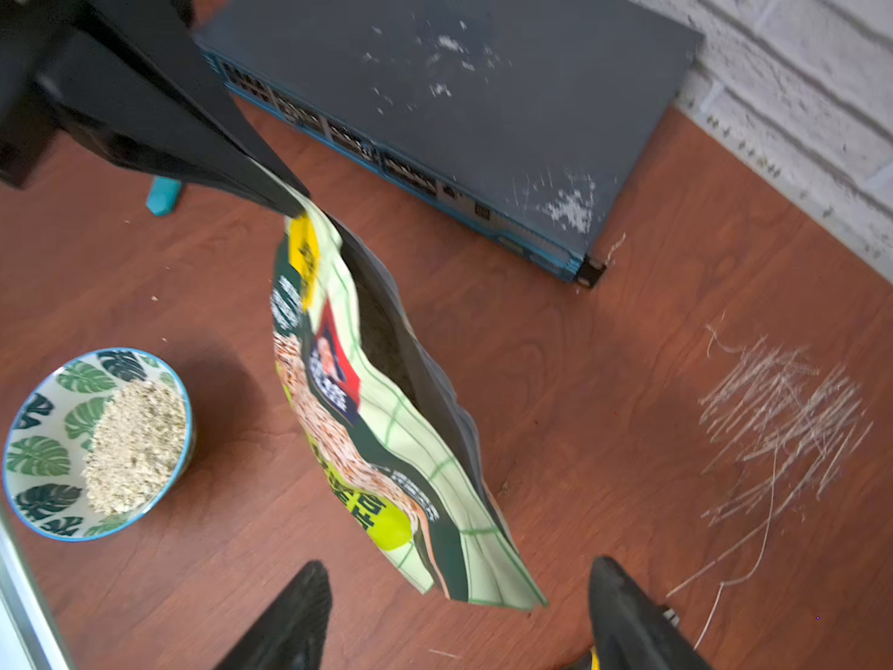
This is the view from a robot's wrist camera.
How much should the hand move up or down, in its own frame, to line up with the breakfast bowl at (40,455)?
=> down 102 mm
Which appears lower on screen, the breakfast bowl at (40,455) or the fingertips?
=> the fingertips
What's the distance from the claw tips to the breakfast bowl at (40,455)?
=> 359 mm
